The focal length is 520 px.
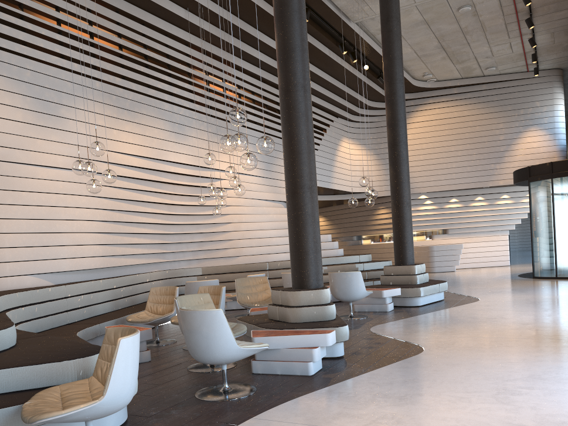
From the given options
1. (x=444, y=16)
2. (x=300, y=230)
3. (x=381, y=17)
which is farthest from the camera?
(x=444, y=16)

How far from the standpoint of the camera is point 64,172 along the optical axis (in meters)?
7.28

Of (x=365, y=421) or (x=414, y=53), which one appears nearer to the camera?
(x=365, y=421)

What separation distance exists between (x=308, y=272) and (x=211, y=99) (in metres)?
6.04

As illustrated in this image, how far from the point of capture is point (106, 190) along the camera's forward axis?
8.02 m

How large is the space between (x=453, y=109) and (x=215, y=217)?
10.2 m

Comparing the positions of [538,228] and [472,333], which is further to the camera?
[538,228]

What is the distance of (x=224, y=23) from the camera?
34.0ft

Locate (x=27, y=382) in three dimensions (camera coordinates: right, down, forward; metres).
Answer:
(-1.70, 1.12, 3.29)

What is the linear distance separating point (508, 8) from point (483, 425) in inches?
445

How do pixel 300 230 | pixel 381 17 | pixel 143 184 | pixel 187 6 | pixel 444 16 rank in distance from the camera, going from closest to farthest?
1. pixel 300 230
2. pixel 143 184
3. pixel 187 6
4. pixel 381 17
5. pixel 444 16

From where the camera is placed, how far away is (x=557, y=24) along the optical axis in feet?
43.4

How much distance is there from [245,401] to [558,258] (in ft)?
35.3

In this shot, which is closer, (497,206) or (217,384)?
(217,384)

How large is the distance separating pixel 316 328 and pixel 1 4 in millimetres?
5691

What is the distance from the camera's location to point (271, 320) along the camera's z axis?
6056 millimetres

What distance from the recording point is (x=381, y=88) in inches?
658

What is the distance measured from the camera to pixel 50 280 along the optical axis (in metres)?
6.91

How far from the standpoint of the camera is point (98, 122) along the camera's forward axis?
313 inches

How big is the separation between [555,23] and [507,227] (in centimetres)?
729

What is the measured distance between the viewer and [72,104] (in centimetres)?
755

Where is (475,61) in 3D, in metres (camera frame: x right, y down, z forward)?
(5.49, -4.31, 15.49)

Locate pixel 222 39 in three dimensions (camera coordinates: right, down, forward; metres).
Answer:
(-1.23, -3.42, 10.68)
